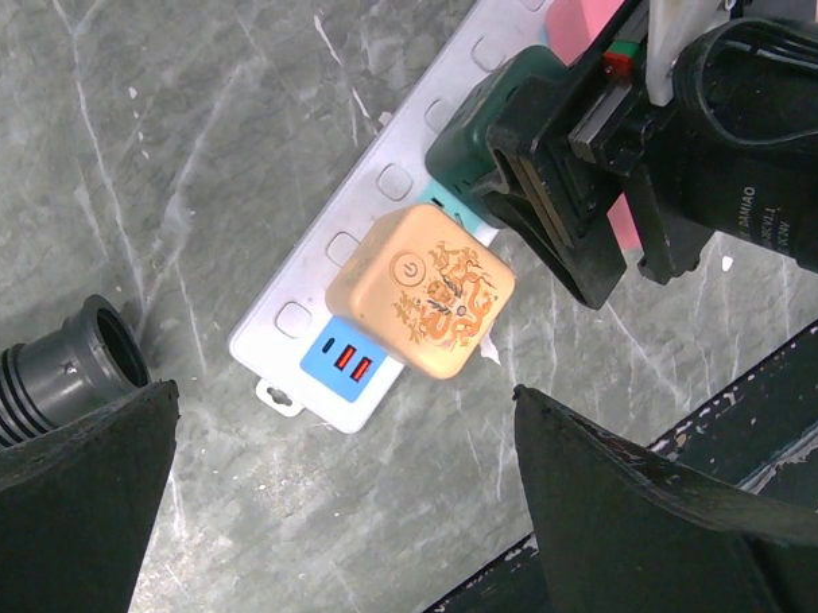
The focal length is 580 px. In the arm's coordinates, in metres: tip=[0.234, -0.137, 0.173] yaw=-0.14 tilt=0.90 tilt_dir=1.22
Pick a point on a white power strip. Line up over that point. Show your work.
White power strip: at (279, 330)
Going straight down, the gripper lands at: (283, 358)
Error right in the picture ≈ -0.002 m
Error up in the picture ≈ 0.014 m
Picture right, in the arm's axes = (cos(yaw), sin(yaw)) = (cos(-0.14), sin(-0.14)) = (0.990, -0.140)
Picture up, in the arm's axes = (-sin(yaw), cos(yaw)) = (0.140, 0.990)
Move = error right × picture right + error up × picture up = -0.002 × (0.990, -0.140) + 0.014 × (0.140, 0.990) = (0.000, 0.014) m
New position = tip + move = (0.234, -0.137) + (0.000, 0.014) = (0.234, -0.123) m
Distance to move = √(0.000² + 0.014²) = 0.014 m
Lined up already (within 0.02 m)? 0.014 < 0.02, so yes
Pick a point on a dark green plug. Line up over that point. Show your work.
Dark green plug: at (458, 158)
Going straight down, the gripper lands at: (283, 358)
Error right in the picture ≈ 0.073 m
Error up in the picture ≈ 0.091 m
Picture right, in the arm's axes = (cos(yaw), sin(yaw)) = (cos(-0.14), sin(-0.14)) = (0.990, -0.140)
Picture up, in the arm's axes = (-sin(yaw), cos(yaw)) = (0.140, 0.990)
Move = error right × picture right + error up × picture up = 0.073 × (0.990, -0.140) + 0.091 × (0.140, 0.990) = (0.085, 0.080) m
New position = tip + move = (0.234, -0.137) + (0.085, 0.080) = (0.319, -0.057) m
Distance to move = √(0.085² + 0.080²) = 0.117 m
Lined up already (within 0.02 m)? 0.117 ≥ 0.02, so no
